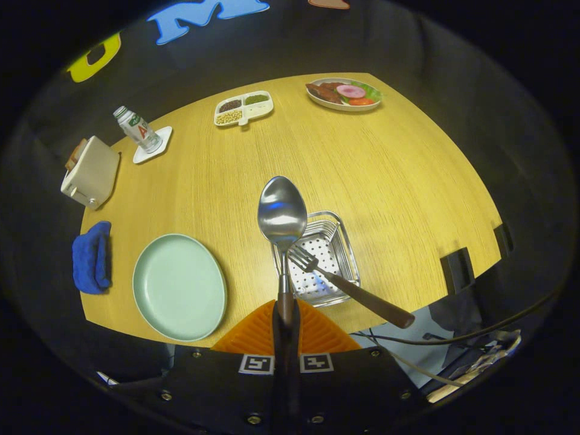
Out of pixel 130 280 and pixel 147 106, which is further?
pixel 147 106

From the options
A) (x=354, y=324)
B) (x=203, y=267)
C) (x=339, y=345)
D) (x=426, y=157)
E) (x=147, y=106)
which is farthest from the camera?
(x=147, y=106)

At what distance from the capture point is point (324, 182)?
0.34m

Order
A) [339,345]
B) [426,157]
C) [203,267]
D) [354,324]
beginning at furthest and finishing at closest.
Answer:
[426,157], [203,267], [354,324], [339,345]

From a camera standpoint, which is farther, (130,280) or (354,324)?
(130,280)

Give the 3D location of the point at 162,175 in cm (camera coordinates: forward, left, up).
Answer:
(39.0, 30.9, 11.9)

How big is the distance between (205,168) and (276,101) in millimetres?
293

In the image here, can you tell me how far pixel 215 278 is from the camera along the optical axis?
0.906 ft

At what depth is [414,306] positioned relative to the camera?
227 millimetres

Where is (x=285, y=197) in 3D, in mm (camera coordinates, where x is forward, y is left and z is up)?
(154, 4, 18)

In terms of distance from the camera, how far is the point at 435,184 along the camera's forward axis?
303 mm

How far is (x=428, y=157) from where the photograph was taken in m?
0.33

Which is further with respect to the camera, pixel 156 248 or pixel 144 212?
pixel 144 212

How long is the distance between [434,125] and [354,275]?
20.10 inches

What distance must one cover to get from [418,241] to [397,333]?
103.7 cm

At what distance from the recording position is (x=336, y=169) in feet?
1.13

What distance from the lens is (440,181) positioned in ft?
1.00

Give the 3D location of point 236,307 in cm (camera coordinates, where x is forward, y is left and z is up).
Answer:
(26.8, 8.4, -16.3)

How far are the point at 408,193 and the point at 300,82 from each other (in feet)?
1.70

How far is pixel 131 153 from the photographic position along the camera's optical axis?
0.44 m

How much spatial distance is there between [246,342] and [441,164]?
1.580 ft

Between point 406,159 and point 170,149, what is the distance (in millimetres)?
579

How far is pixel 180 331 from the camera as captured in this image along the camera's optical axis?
0.792ft
